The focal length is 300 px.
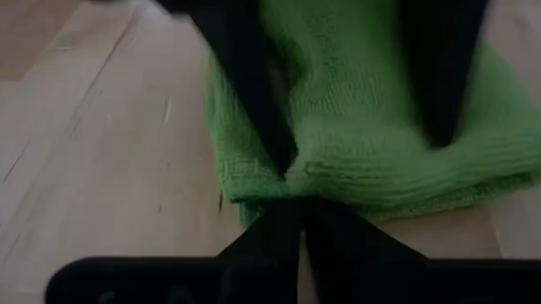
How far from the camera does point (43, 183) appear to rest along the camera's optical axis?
132 millimetres

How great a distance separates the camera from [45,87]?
0.167 meters

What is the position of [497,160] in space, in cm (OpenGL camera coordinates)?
(6.8, -0.3, -8.7)

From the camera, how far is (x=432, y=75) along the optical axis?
0.280 feet

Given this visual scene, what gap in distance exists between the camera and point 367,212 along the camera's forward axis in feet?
0.326

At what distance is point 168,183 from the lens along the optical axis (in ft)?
0.410

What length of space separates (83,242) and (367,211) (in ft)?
0.344

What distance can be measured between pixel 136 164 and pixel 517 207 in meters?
0.150

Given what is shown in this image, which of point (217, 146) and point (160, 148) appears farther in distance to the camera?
point (160, 148)

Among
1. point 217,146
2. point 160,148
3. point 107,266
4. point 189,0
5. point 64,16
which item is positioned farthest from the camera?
point 64,16

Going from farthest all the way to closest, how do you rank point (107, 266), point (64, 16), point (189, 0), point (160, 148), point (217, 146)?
point (64, 16)
point (160, 148)
point (217, 146)
point (189, 0)
point (107, 266)

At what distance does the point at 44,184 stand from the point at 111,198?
34 mm

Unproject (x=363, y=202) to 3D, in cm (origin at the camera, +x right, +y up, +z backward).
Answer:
(2.9, -1.6, -9.3)

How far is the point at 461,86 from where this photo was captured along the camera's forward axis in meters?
0.084

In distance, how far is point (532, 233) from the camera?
0.099 metres

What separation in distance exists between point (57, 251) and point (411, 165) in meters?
0.129

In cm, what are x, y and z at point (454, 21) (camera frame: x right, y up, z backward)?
(5.0, 3.5, -7.9)

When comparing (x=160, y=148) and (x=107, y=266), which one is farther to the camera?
(x=160, y=148)

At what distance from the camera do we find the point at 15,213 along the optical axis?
0.410 feet

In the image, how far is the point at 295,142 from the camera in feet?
0.291

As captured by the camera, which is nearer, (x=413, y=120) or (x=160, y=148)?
(x=413, y=120)

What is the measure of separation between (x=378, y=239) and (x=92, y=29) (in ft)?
0.699
